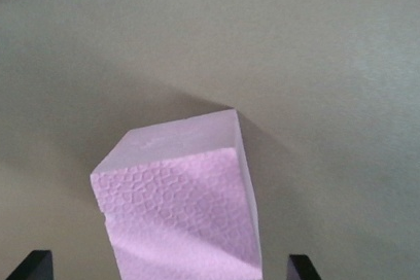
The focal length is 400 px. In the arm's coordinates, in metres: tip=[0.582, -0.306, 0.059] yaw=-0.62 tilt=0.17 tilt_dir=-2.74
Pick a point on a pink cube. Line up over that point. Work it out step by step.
Pink cube: at (178, 217)
Going straight down, the gripper lands at: (171, 271)
Offset right in the picture ≈ 0.003 m
Offset up in the picture ≈ 0.025 m
Picture right, in the arm's axes = (cos(yaw), sin(yaw)) = (cos(-0.62), sin(-0.62)) = (0.814, -0.581)
Picture up, in the arm's axes = (-sin(yaw), cos(yaw)) = (0.581, 0.814)
Move = offset right × picture right + offset up × picture up = 0.003 × (0.814, -0.581) + 0.025 × (0.581, 0.814) = (0.017, 0.019) m
New position = tip + move = (0.582, -0.306) + (0.017, 0.019) = (0.599, -0.287) m
Length of the move = √(0.017² + 0.019²) = 0.025 m
Already lined up (within 0.02 m)? 0.025 ≥ 0.02, so no
